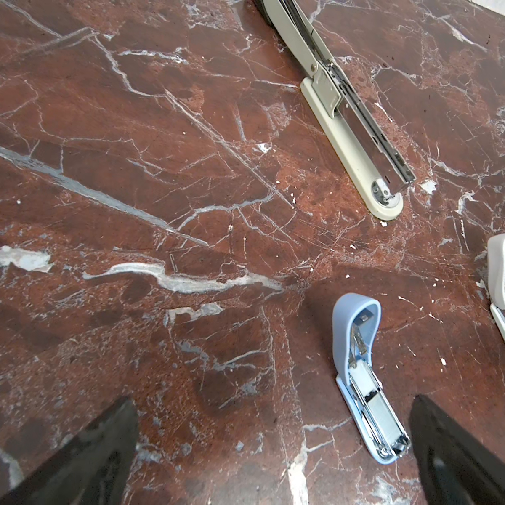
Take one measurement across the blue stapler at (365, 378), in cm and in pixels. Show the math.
Actual size ≈ 11.0 cm
Edges: (347, 293), (384, 464)
Size in the image = √((384 - 347)² + (464 - 293)²) = 175 px
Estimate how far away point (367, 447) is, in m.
0.183
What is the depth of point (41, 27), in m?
0.224
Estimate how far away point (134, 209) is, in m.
0.196
